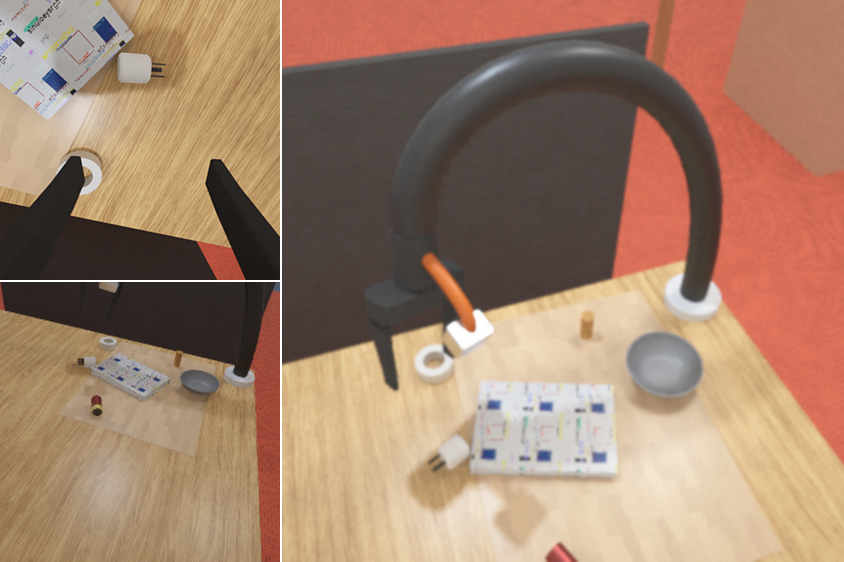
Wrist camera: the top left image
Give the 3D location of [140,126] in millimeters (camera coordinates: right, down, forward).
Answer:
(0, -18, 246)

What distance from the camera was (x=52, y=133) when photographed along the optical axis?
226mm

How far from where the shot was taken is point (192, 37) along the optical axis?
0.704ft

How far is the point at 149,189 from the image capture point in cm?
29.0

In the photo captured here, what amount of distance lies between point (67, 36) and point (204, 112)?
0.616ft

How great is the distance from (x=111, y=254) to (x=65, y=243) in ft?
0.464

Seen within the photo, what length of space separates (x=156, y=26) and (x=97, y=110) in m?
0.116

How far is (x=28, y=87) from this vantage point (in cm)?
18.7

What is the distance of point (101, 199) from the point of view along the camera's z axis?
27.9 centimetres

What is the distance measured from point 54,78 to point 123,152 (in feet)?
0.399

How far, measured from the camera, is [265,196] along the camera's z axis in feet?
1.152

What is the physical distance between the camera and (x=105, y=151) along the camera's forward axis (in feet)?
0.820

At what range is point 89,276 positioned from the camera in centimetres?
50.6

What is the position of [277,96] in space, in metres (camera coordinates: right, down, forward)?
(0.203, -0.065, 0.270)

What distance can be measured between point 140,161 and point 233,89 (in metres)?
0.163

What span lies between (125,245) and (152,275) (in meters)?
0.122

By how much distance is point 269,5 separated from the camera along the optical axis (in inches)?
8.54

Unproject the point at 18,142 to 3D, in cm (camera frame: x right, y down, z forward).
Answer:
(-14.1, 0.3, 22.3)
